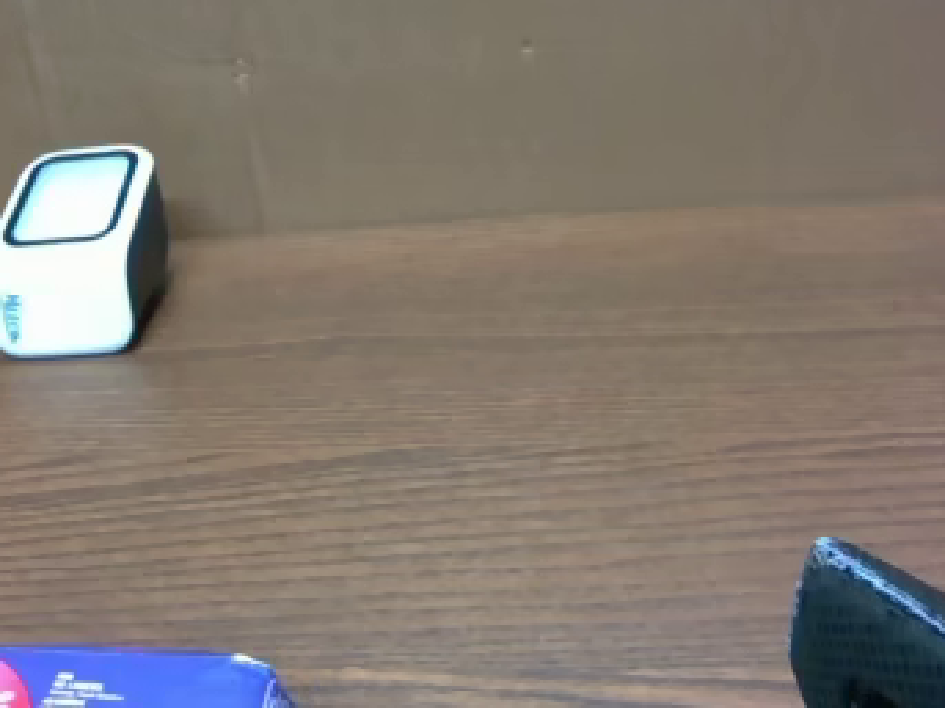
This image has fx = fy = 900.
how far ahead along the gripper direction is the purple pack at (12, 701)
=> 0.093 m.
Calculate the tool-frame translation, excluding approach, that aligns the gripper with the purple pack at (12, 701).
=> Left 0.092 m; down 0.134 m.
